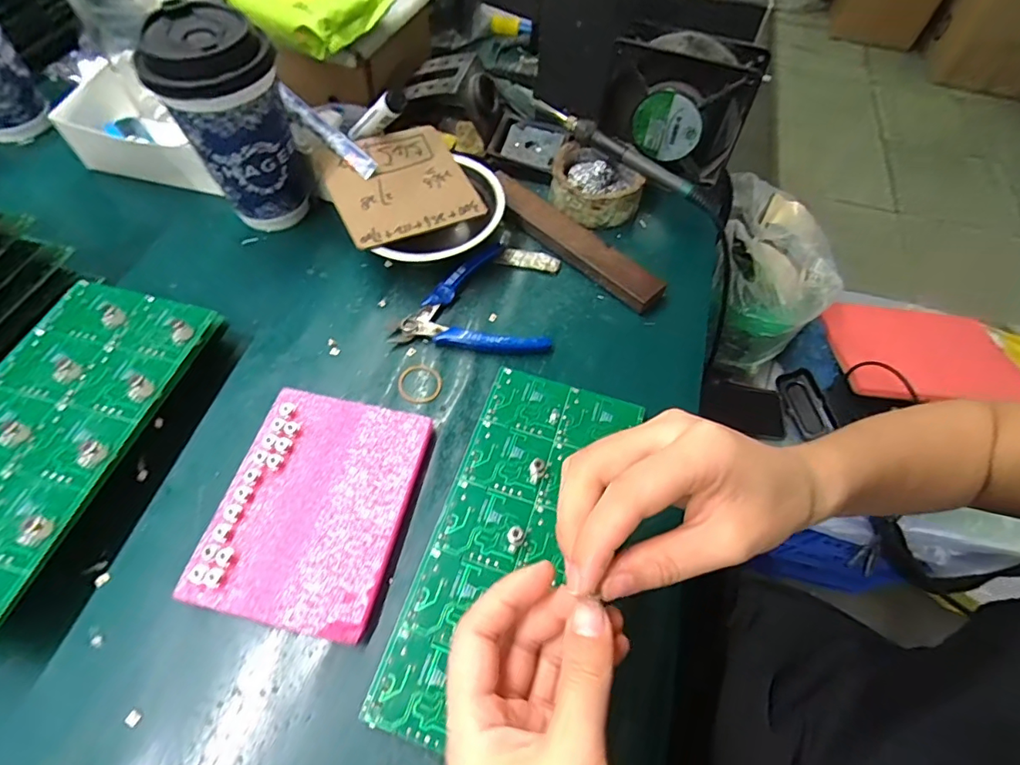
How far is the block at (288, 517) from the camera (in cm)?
31.2
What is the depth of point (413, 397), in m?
0.364
